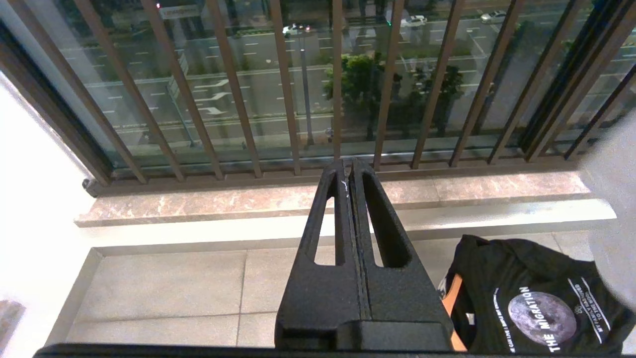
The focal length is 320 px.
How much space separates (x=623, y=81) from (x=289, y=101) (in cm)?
88.2

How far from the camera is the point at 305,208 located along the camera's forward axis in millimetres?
1018

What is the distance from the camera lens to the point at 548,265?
775 millimetres

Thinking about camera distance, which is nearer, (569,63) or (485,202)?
(569,63)

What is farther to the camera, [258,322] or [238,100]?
[258,322]

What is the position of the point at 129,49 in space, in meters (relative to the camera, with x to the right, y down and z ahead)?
(-0.417, -0.296, 0.715)

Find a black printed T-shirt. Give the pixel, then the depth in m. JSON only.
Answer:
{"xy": [536, 298], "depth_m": 0.767}

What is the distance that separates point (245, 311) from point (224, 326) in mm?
80

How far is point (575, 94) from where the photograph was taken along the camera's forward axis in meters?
0.841

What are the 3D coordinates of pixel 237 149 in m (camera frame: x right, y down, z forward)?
(-0.239, -0.099, 0.971)

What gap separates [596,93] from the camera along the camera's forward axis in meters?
0.877

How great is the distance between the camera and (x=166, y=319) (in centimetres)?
108.9

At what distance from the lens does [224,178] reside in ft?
3.353

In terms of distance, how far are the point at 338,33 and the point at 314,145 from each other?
0.354 m

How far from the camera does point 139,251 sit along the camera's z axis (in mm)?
1219

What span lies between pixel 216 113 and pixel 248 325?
688 millimetres

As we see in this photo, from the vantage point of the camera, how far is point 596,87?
0.871 meters
